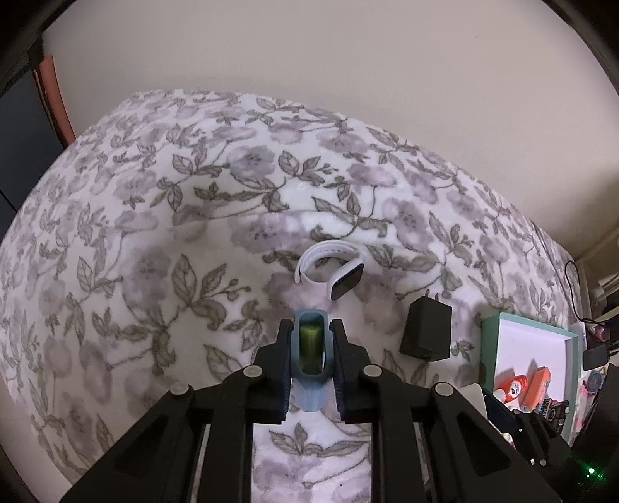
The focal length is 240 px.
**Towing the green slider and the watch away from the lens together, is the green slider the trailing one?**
Yes.

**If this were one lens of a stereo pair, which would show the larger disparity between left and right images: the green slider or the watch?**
The green slider.

